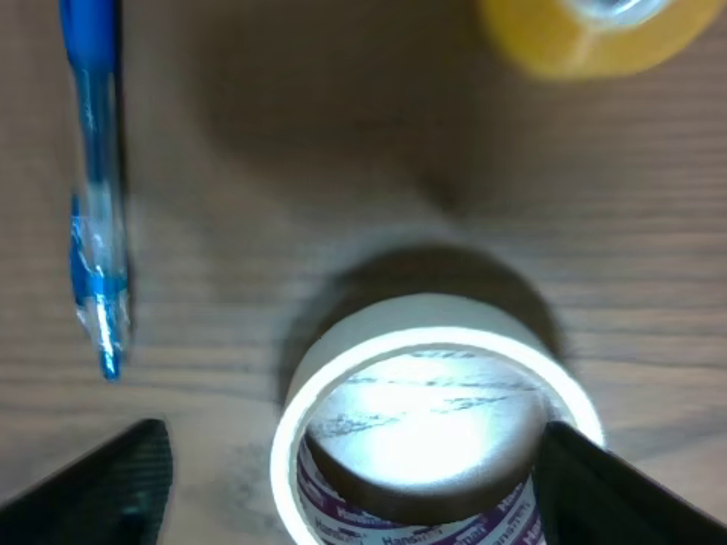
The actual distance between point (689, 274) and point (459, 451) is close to 87 mm.
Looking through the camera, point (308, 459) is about 157 mm away.
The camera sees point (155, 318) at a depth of 147 mm.
